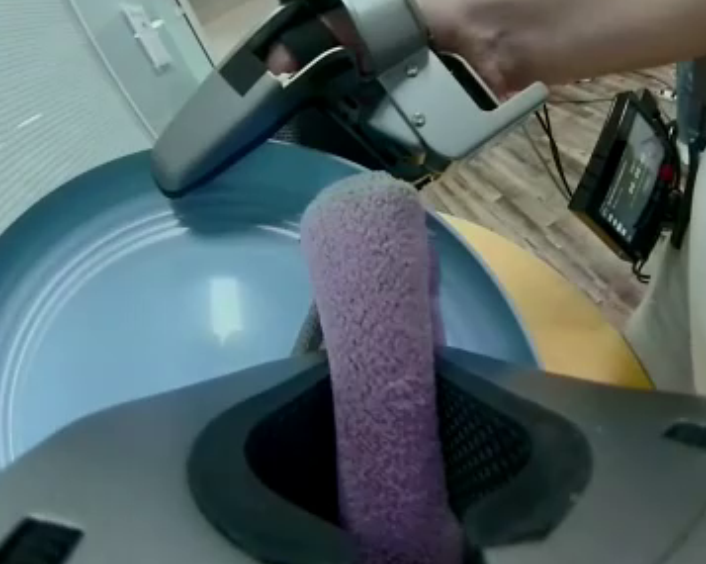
From where this photo was taken, how far away is point [523, 272]?
=> 35.5 cm
Along the viewing direction, how far away is point [139, 107]?
=> 114.7 cm
From point [568, 117], how far is point [617, 214]?
=> 218.4 cm
Which is further off, point [617, 214] or point [594, 266]?
=> point [594, 266]
Tell me how far into the scene point [568, 117] sits, measured from the camera.
=> 157.6 cm
